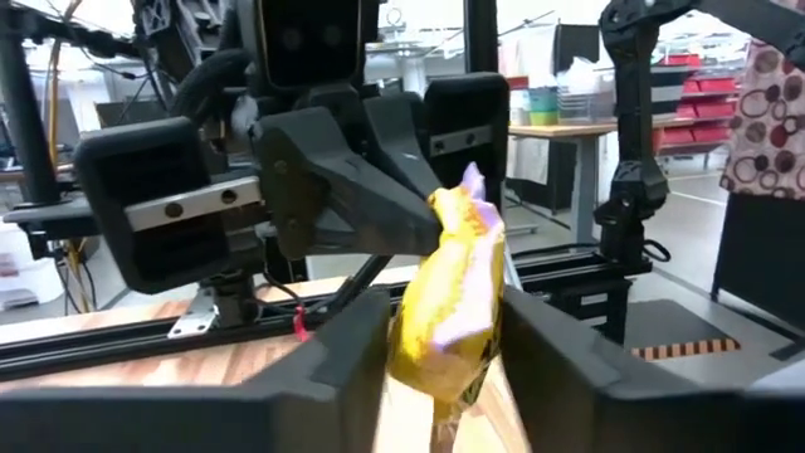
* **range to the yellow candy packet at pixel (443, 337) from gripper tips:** 0.019 meters.
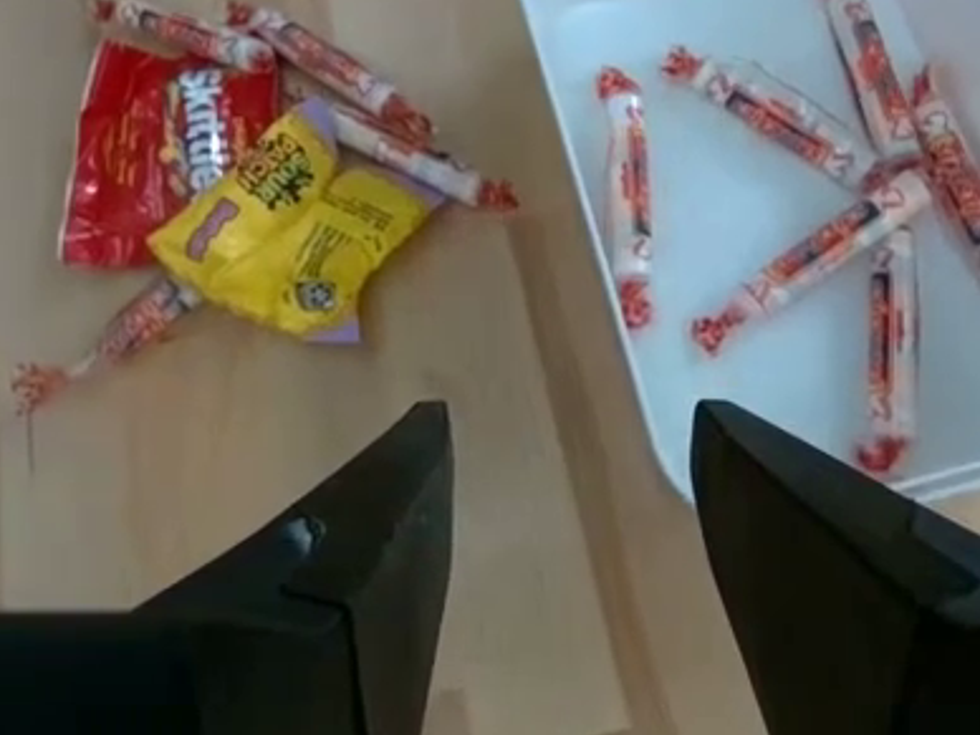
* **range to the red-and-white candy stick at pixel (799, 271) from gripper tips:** 0.152 meters.
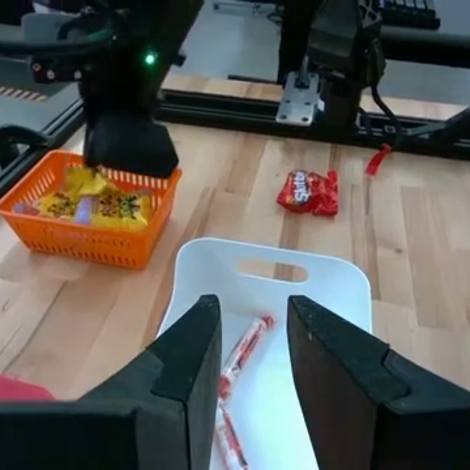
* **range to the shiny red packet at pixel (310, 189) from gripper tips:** 0.387 meters.
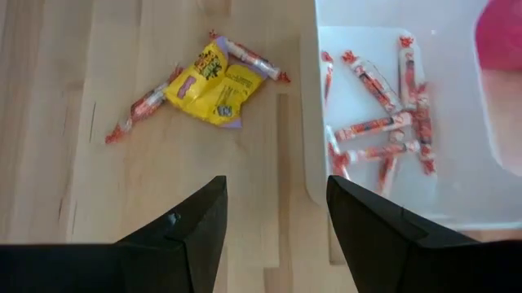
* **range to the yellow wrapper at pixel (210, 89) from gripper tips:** 0.143 meters.
